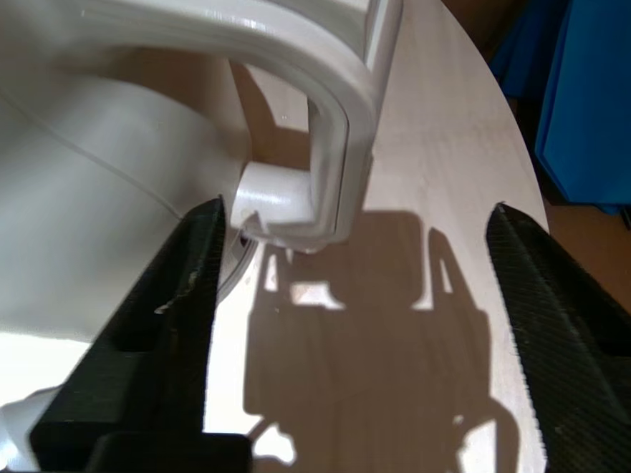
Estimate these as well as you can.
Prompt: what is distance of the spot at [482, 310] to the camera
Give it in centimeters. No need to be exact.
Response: 21 cm

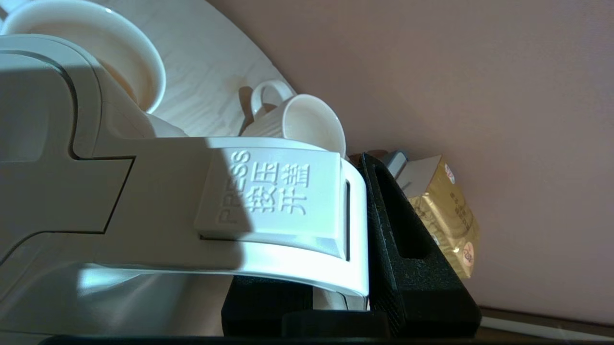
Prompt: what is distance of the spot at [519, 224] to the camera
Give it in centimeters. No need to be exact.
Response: 47 cm

